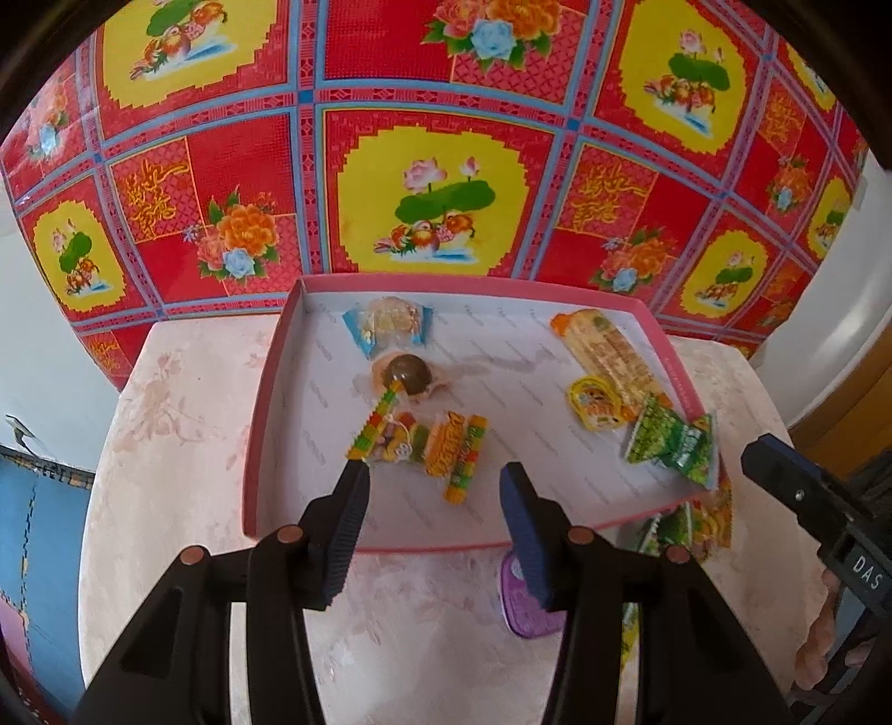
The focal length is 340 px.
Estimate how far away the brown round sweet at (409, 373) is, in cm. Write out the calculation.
Real size ~ 2.8 cm
Edge pixels: (386, 366), (432, 381)
Size in pixels = sqrt((432 - 386)**2 + (381 - 366)**2) = 48 px
Depth = focal length * real size / size in pixels = 340 * 2.8 / 48 = 19.8 cm
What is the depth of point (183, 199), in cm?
14.8
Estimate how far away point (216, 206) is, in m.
0.160
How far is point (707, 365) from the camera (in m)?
0.266
